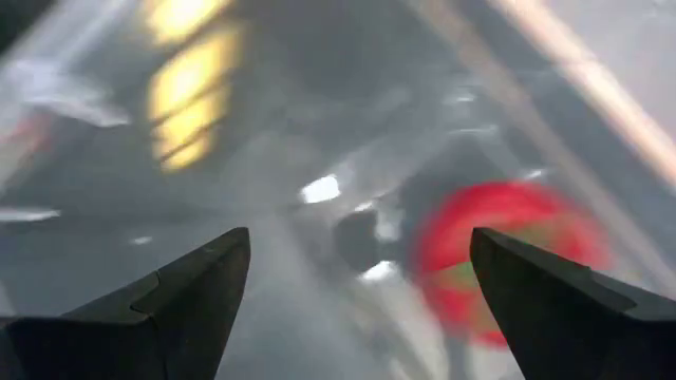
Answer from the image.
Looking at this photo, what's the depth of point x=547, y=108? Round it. ~19 cm.
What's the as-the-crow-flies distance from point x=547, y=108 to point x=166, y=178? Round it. ~24 cm.
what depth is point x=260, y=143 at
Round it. ~22 cm.
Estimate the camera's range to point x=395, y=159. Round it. ~21 cm.
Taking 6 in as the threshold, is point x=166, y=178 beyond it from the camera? Yes.
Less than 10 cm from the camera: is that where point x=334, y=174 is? No.
